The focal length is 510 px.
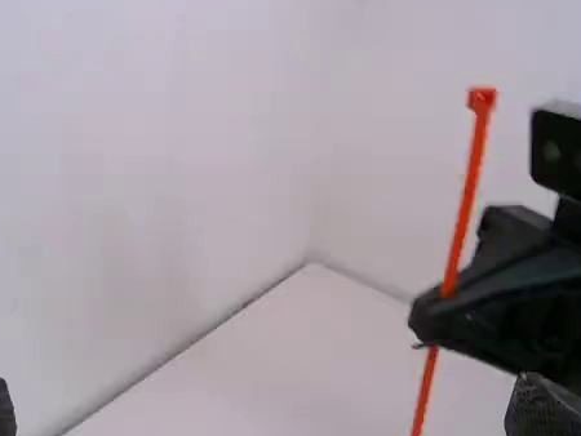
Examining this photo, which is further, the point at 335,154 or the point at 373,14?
the point at 335,154

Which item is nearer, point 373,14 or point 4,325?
point 4,325

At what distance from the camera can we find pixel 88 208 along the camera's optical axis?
530 mm

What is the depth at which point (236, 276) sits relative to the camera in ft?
2.82

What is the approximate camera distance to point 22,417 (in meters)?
0.54

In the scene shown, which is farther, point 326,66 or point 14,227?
point 326,66

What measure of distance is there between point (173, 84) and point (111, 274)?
237 millimetres

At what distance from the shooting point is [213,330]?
0.82m

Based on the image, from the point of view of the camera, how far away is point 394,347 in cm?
87.9

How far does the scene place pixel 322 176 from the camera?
1.03 metres

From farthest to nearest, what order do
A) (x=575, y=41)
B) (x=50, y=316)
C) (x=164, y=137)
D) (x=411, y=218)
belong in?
(x=411, y=218) → (x=575, y=41) → (x=164, y=137) → (x=50, y=316)

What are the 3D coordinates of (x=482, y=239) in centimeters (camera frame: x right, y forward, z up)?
(10.2, 27.6, -1.1)

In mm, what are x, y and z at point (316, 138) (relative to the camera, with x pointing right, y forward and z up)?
(48, 944, 148)

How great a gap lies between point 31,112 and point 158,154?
176mm

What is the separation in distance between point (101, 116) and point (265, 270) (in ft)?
1.67

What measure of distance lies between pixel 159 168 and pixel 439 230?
0.56 m

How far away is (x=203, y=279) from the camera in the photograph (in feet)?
2.53

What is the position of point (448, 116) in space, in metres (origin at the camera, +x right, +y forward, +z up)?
(0.271, 0.884, 0.174)

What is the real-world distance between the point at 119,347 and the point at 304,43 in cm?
52.6

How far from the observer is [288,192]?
924 millimetres

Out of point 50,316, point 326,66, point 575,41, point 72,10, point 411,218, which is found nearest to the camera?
point 72,10

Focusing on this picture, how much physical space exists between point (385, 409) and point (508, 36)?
600 millimetres

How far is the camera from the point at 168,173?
62.0 cm
